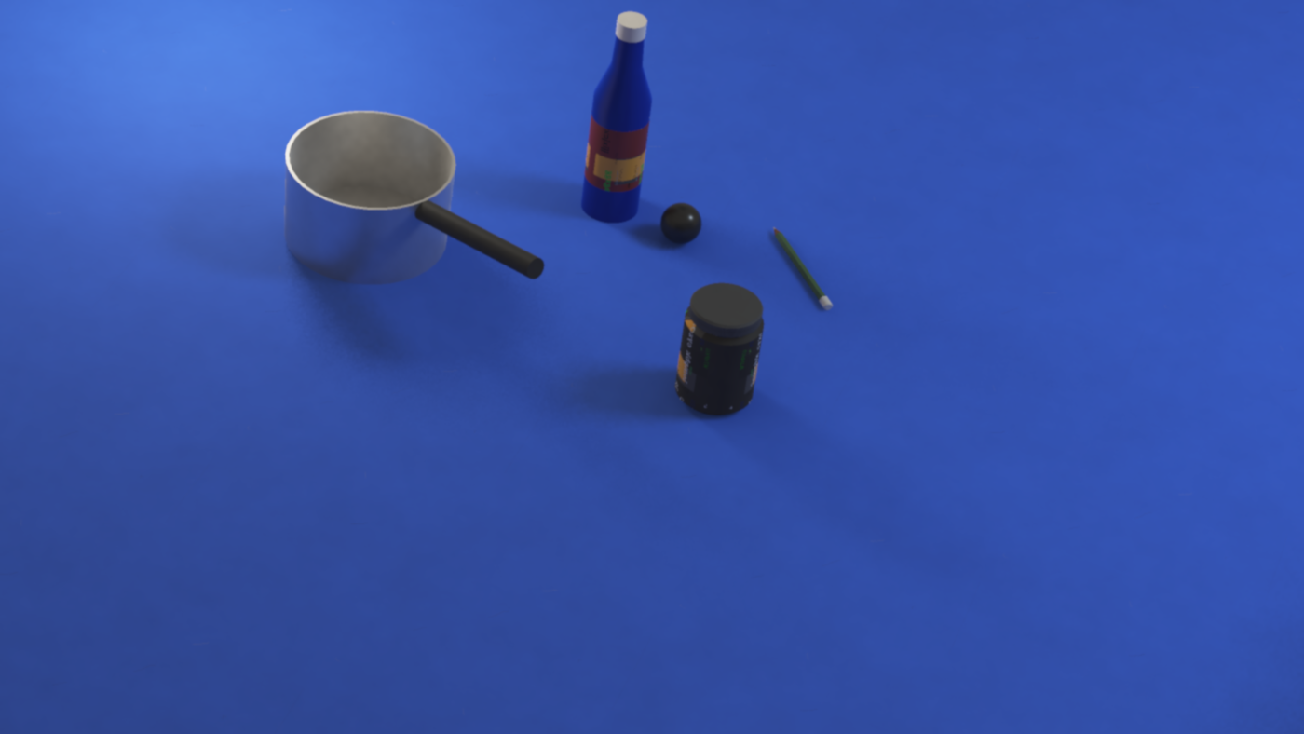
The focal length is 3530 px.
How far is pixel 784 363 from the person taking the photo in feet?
11.477

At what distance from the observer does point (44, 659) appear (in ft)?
10.051

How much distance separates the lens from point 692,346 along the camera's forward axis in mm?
3380

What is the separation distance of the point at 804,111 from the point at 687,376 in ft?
1.797

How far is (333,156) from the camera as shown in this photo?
3.614 m

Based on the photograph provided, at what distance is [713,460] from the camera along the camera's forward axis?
337.0cm

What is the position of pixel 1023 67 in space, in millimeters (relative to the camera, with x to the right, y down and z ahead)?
(417, -336, 3965)

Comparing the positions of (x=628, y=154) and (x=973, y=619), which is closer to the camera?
(x=973, y=619)

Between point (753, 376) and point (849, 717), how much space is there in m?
0.432

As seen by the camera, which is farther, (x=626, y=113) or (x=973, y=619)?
(x=626, y=113)

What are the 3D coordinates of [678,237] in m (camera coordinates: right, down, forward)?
(0.027, -0.133, 3.612)

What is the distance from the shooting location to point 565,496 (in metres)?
3.305

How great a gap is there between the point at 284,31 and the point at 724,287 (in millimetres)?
724

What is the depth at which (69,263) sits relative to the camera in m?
3.502

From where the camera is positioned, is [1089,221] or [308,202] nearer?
[308,202]

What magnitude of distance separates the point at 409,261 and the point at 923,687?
2.382 ft

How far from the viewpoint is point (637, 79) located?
3.559 m

